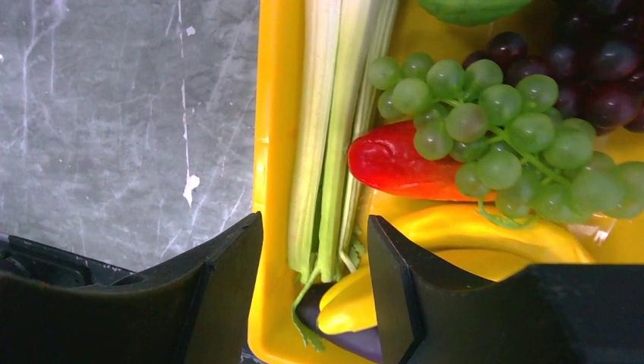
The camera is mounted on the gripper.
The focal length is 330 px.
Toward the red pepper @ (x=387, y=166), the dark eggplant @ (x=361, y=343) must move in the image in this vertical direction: up.
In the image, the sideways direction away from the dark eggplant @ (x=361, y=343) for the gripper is left.
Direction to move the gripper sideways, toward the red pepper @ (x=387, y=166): right.
